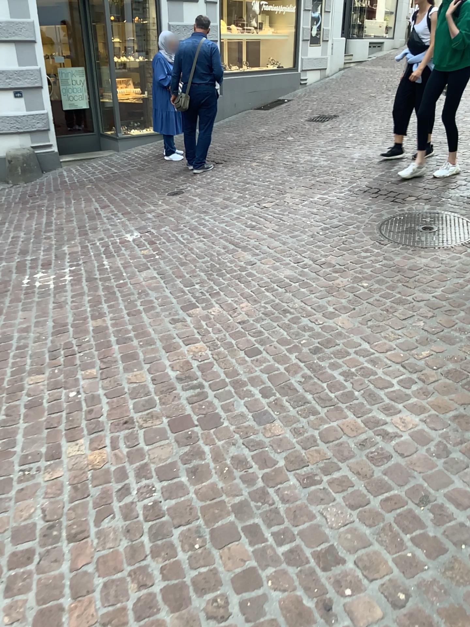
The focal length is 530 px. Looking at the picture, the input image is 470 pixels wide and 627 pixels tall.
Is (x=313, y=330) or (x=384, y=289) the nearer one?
(x=313, y=330)

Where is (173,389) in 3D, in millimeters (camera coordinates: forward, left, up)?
(2498, 286, -393)

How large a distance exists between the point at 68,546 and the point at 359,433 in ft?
3.81

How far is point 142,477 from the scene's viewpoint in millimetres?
2006

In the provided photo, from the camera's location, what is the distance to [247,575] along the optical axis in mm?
1599

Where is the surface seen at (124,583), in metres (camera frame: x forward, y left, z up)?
(1.61, 0.33, -0.85)

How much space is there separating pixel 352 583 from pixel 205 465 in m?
0.70

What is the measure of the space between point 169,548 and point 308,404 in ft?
2.92

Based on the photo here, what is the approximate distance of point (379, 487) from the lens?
1.87 meters

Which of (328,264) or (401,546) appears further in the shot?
(328,264)

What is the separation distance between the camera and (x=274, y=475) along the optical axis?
1963 mm

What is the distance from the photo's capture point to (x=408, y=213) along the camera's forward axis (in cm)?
438

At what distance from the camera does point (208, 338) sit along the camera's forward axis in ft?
9.50

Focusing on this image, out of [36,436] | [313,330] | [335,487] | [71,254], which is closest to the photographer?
[335,487]

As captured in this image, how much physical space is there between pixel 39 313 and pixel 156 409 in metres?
1.46

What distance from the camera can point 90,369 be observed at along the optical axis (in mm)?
2717

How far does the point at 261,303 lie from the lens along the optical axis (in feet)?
10.5

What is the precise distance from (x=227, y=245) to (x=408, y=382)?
83.8 inches

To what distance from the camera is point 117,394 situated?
8.20 feet

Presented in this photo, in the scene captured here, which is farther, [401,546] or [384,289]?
[384,289]

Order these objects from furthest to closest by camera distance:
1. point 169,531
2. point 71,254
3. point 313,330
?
1. point 71,254
2. point 313,330
3. point 169,531

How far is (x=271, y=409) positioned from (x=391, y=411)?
51cm

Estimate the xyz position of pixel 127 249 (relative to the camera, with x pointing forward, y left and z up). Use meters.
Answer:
(4.31, 0.88, 0.47)
